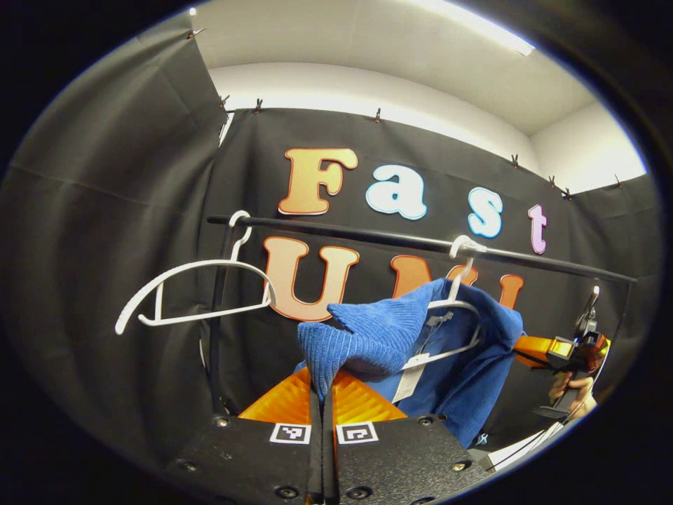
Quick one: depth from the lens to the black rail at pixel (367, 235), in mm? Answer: about 277mm
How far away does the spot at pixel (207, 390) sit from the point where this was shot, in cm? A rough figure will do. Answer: about 66cm
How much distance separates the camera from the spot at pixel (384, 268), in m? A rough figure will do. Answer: about 0.70m
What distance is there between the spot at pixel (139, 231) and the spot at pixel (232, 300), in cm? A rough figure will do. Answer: about 43cm
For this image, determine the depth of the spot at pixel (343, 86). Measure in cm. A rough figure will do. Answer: about 89cm
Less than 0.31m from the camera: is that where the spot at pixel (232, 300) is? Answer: no
